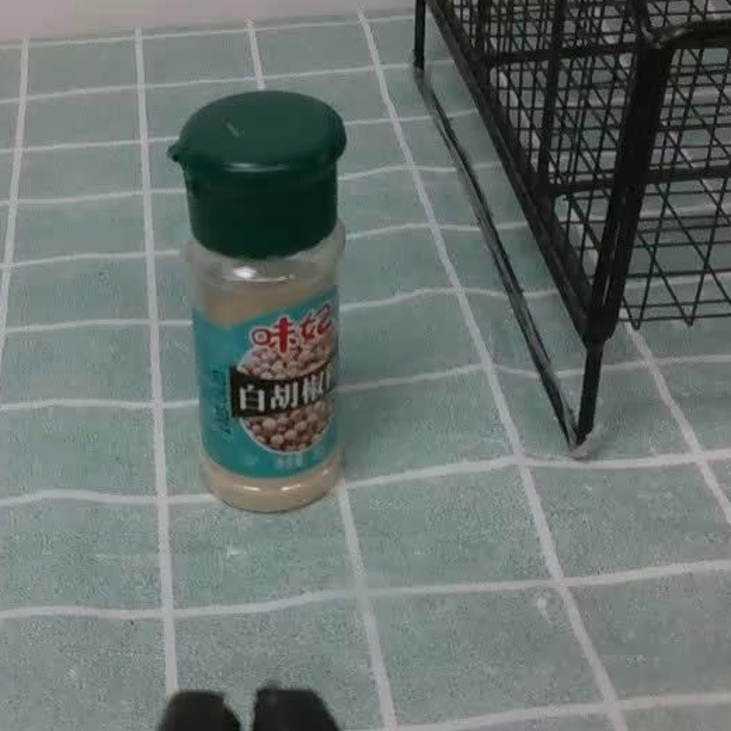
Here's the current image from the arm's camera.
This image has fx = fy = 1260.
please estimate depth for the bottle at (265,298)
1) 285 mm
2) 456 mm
1
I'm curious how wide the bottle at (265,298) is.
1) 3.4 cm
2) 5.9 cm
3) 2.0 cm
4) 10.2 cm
1
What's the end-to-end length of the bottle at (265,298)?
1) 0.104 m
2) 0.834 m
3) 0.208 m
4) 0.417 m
1
